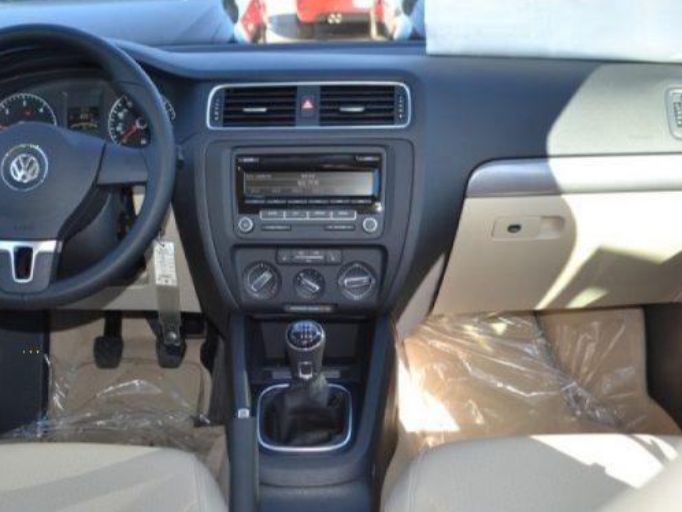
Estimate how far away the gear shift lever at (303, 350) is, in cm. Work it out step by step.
Endpoints: (305, 319), (305, 382)
Physical size ≈ 15.1 cm
Size in the image = 382 - 319 = 63 px
Focal length ≈ 860 px
Depth = focal length * physical size / size in the image = 860 * 15.1 / 63 = 206.1 cm
